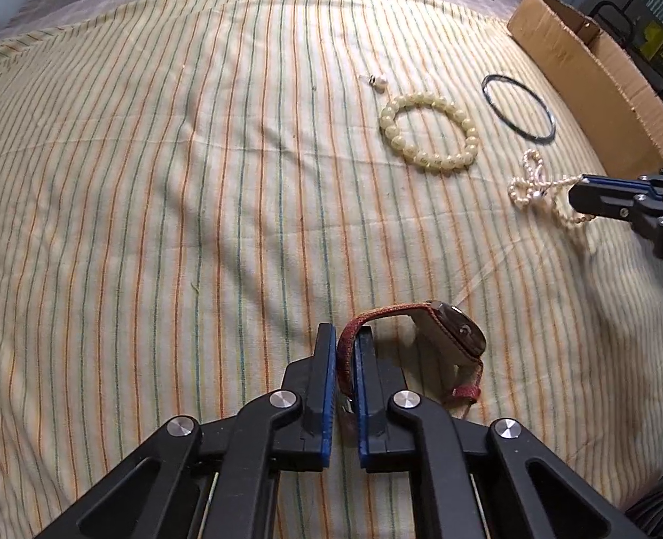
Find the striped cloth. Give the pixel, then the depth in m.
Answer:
(126, 180), 0.134 m

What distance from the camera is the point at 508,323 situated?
0.476 feet

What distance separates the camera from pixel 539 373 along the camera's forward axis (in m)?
0.140

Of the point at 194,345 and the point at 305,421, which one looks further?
the point at 194,345

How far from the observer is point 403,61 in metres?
0.193

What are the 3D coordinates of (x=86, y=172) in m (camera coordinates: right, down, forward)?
(-0.128, -0.048, 0.130)

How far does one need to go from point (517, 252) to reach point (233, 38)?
0.739 ft

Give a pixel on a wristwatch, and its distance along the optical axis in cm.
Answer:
(447,334), 11.3 cm

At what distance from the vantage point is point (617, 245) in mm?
179

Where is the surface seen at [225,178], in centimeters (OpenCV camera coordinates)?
(-5.0, -4.2, 14.3)

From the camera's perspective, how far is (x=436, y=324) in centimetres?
11.4

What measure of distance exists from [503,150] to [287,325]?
16.9 cm

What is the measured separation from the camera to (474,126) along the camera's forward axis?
0.178 metres

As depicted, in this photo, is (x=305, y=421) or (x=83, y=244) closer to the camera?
(x=305, y=421)

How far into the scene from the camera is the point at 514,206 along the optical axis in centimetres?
16.7

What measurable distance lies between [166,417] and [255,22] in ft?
0.821

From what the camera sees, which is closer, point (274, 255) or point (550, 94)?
point (274, 255)

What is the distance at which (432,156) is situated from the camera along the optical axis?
16.1 centimetres

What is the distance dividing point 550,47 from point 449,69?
0.131 metres
